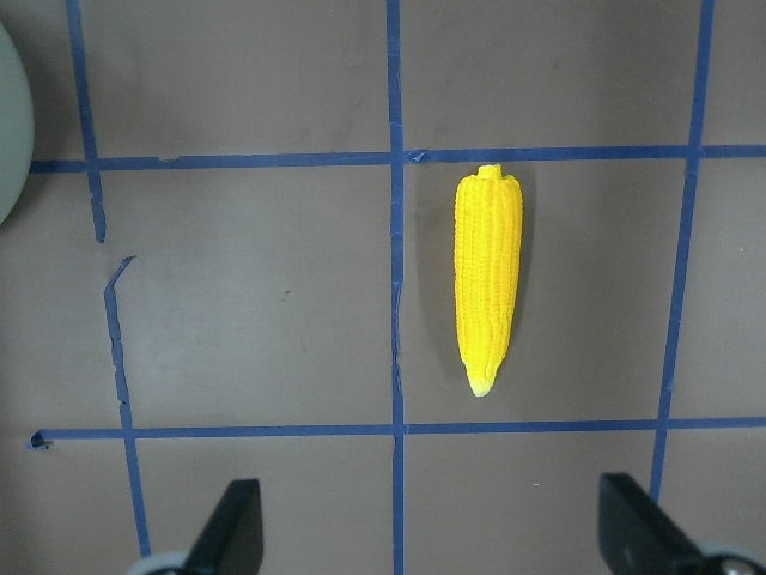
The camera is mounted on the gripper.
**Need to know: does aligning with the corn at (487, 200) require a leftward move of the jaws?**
No

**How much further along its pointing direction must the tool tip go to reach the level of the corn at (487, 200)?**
That'd be 25.6 cm.

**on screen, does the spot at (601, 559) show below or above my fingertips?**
In the picture, the spot at (601, 559) is below the fingertips.

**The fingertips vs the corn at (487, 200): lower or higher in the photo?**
In the photo, the fingertips appear lower than the corn at (487, 200).

